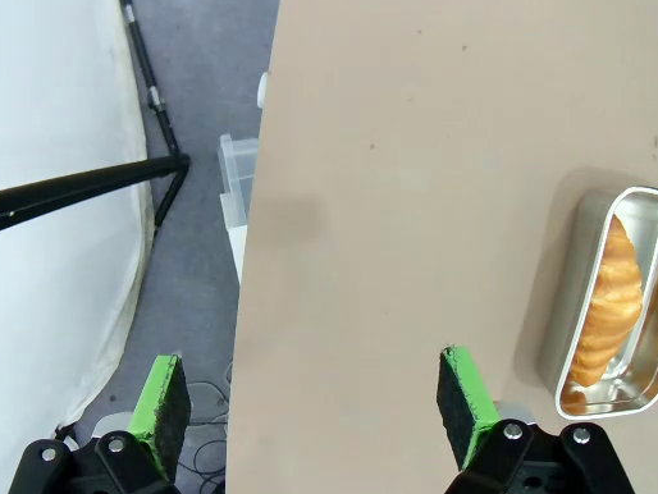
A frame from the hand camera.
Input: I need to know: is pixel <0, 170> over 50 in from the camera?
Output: no
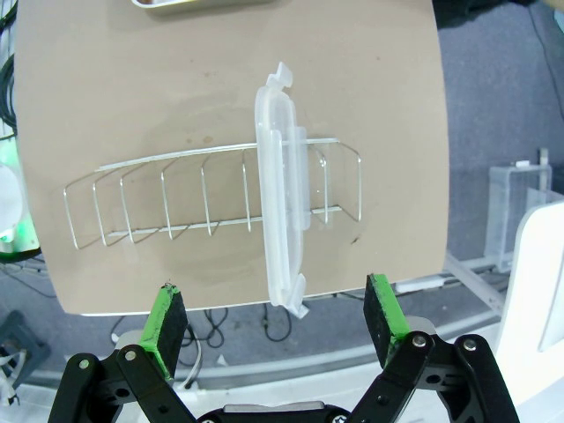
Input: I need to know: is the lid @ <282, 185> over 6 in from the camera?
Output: yes
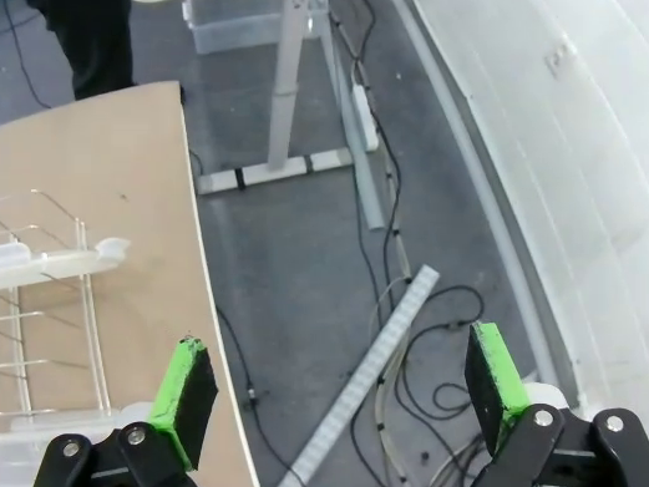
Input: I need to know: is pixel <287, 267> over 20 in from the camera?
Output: yes
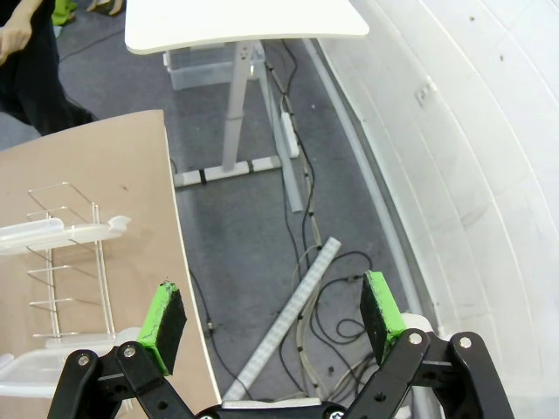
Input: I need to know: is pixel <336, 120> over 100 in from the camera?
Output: no
